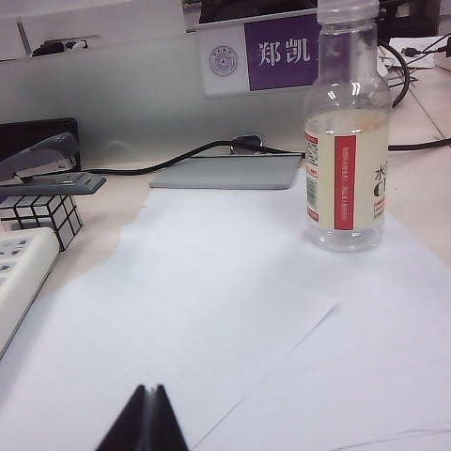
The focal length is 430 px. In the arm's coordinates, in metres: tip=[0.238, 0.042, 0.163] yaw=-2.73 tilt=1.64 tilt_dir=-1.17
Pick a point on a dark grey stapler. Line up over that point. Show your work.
Dark grey stapler: at (38, 163)
Spot straight below the gripper: below the picture
Gap right in the picture ≈ -0.158 m
Gap up in the picture ≈ 0.338 m
Picture right, in the arm's axes = (cos(yaw), sin(yaw)) = (cos(-2.73), sin(-2.73)) = (-0.916, -0.400)
Picture up, in the arm's axes = (-sin(yaw), cos(yaw)) = (0.400, -0.916)
Move = gap right × picture right + gap up × picture up = -0.158 × (-0.916, -0.400) + 0.338 × (0.400, -0.916) = (0.280, -0.246) m
Goal = tip + move = (0.238, 0.042) + (0.280, -0.246) = (0.518, -0.204) m
Length of the move = √(0.280² + (-0.246)²) = 0.373 m
Lined up already (within 0.02 m)? 0.373 ≥ 0.02, so no
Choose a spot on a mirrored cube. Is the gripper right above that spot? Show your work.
Mirrored cube: at (40, 216)
Spot straight below the gripper: below the picture
Gap right in the picture ≈ -0.166 m
Gap up in the picture ≈ 0.317 m
Picture right, in the arm's axes = (cos(yaw), sin(yaw)) = (cos(-2.73), sin(-2.73)) = (-0.916, -0.400)
Picture up, in the arm's axes = (-sin(yaw), cos(yaw)) = (0.400, -0.916)
Move = gap right × picture right + gap up × picture up = -0.166 × (-0.916, -0.400) + 0.317 × (0.400, -0.916) = (0.279, -0.224) m
Goal = tip + move = (0.238, 0.042) + (0.279, -0.224) = (0.517, -0.182) m
Length of the move = √(0.279² + (-0.224)²) = 0.358 m
Lined up (within 0.02 m)? 0.358 ≥ 0.02, so no
